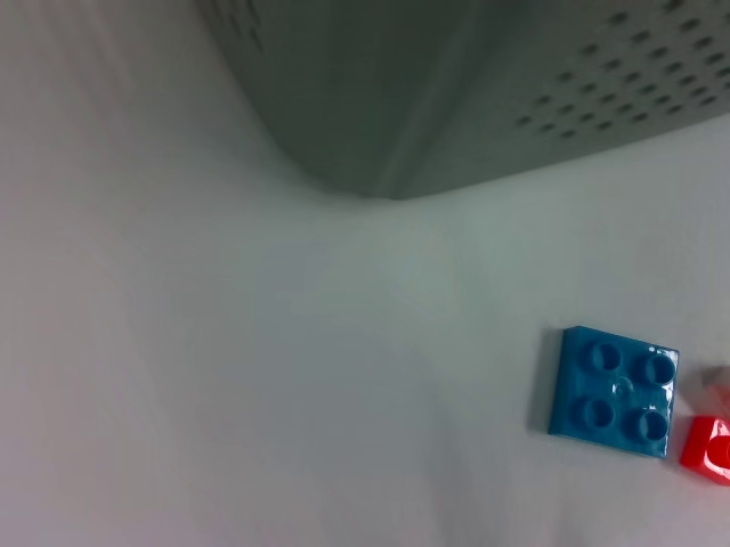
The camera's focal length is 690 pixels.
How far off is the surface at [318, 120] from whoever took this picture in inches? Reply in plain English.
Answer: From the viewpoint of this photo, the surface at [318, 120] is 6.0 inches away.
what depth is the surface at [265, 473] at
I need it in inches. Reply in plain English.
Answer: The depth of the surface at [265, 473] is 7.3 inches.
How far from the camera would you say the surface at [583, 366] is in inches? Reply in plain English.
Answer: From where the picture was taken, the surface at [583, 366] is about 7.7 inches away.
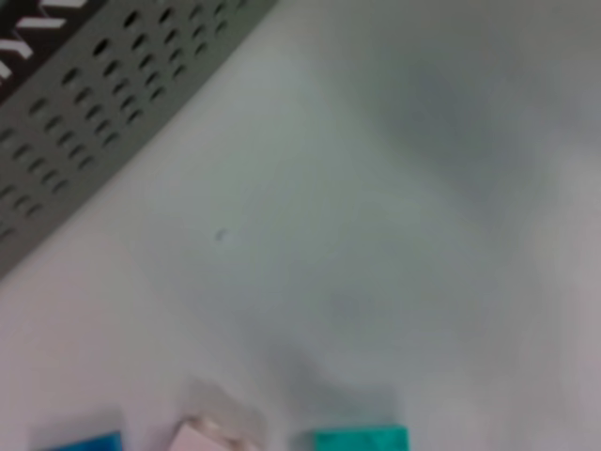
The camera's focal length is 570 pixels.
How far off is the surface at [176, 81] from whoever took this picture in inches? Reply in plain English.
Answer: From the viewpoint of this photo, the surface at [176, 81] is 7.2 inches away.
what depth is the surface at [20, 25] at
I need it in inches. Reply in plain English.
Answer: The depth of the surface at [20, 25] is 4.3 inches.
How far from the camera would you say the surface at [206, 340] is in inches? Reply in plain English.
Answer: From where the picture was taken, the surface at [206, 340] is about 8.0 inches away.
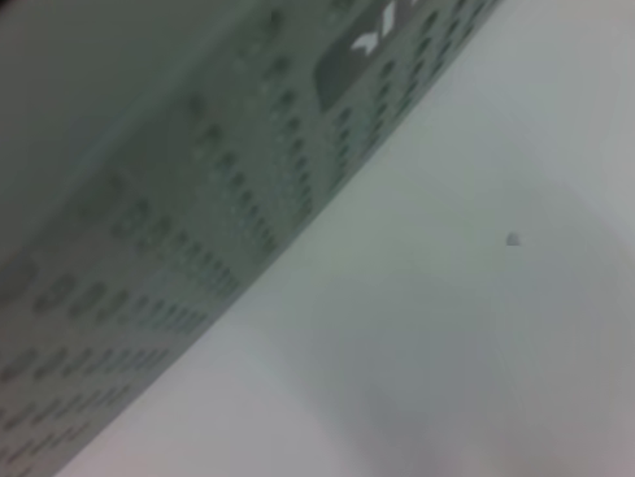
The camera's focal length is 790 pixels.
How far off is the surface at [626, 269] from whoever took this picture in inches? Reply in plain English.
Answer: From the viewpoint of this photo, the surface at [626, 269] is 7.7 inches away.
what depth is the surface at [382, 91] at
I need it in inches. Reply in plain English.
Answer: The depth of the surface at [382, 91] is 5.2 inches.
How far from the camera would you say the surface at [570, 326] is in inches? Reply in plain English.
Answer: From where the picture was taken, the surface at [570, 326] is about 7.7 inches away.
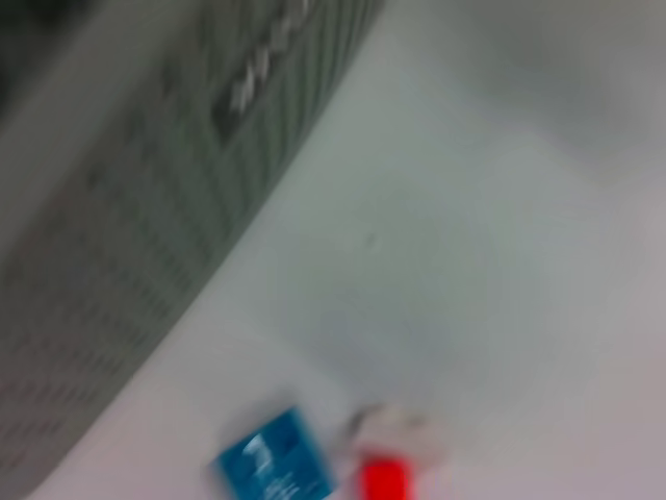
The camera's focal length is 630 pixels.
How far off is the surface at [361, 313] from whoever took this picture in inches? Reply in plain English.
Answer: From the viewpoint of this photo, the surface at [361, 313] is 9.5 inches away.
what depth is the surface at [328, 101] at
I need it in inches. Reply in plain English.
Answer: The depth of the surface at [328, 101] is 9.2 inches.
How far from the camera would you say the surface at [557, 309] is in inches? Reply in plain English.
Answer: From where the picture was taken, the surface at [557, 309] is about 9.7 inches away.
